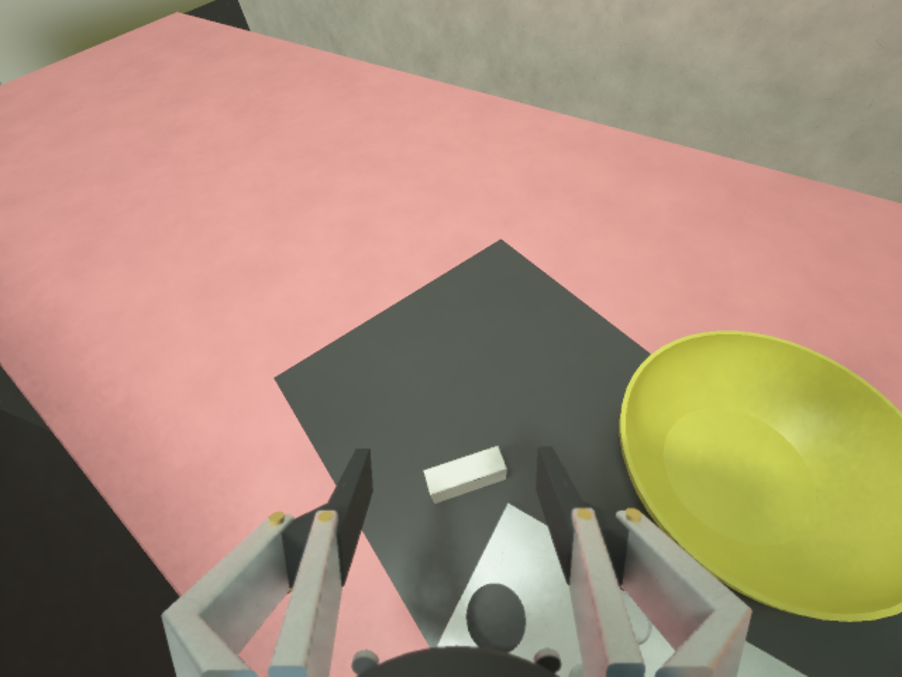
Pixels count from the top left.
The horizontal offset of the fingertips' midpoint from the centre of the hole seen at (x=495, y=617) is 0.052 metres.
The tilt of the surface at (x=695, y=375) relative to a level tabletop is 43°.
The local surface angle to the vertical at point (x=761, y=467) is 90°.
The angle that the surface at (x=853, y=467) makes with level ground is 41°.
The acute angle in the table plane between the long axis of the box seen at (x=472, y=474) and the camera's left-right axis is 17°.
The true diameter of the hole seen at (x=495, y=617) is 0.034 metres.
